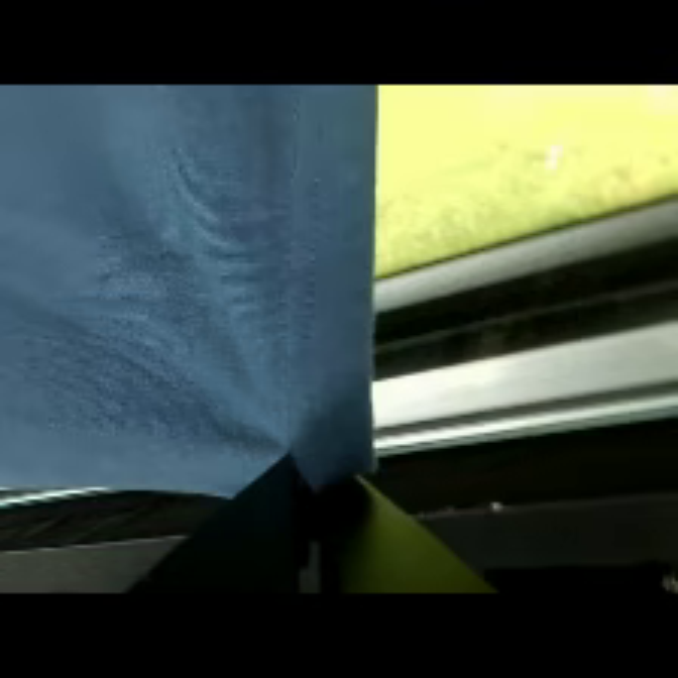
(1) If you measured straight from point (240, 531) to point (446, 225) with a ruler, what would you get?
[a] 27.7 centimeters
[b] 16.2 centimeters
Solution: b
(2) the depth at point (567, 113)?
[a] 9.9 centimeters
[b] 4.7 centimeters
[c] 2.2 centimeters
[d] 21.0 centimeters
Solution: d
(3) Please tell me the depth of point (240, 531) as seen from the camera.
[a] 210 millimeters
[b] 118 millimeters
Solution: b
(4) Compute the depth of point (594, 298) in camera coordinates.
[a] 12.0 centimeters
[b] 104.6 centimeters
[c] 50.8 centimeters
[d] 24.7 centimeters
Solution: d
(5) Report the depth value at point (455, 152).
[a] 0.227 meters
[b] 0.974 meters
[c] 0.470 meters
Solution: a
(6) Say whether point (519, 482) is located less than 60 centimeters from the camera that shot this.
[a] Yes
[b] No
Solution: a
